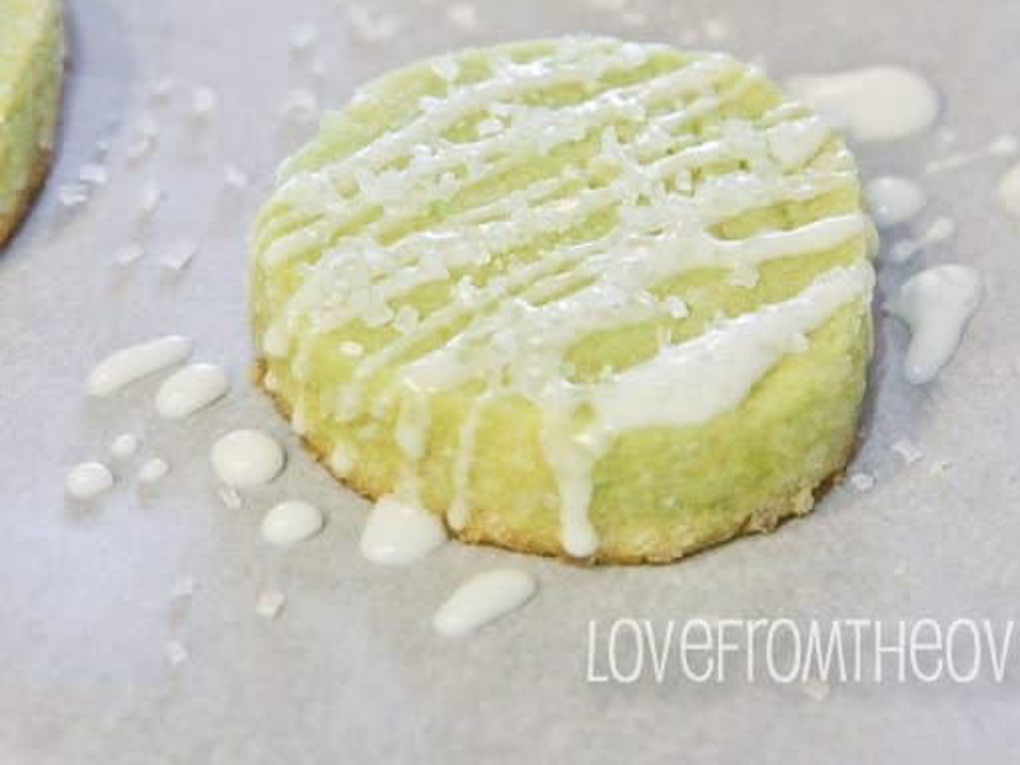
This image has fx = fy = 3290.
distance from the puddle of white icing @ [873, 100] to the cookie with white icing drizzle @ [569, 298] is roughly 4.7 cm
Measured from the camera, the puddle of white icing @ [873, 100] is 29.8 cm away.
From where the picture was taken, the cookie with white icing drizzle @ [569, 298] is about 26.2 cm away.
